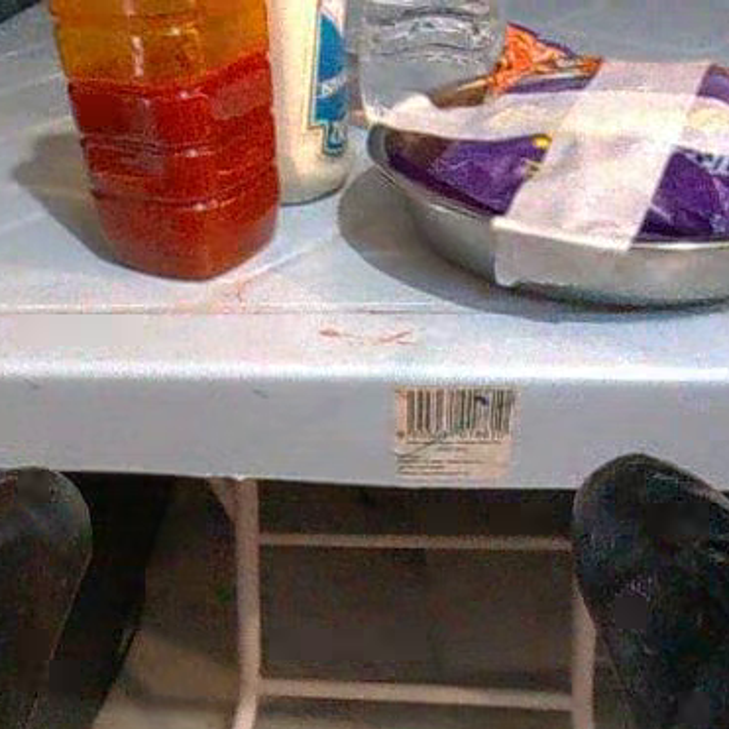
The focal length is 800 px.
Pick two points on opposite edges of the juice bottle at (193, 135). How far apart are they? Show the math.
True size ≈ 6.1 cm
Endpoints: (83, 142), (274, 130)
Size in the image = √((274 − 83)² + (142 − 130)²) = 191 px
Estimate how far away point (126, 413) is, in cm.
23.6
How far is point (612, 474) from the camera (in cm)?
9.6
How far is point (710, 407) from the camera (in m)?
0.210
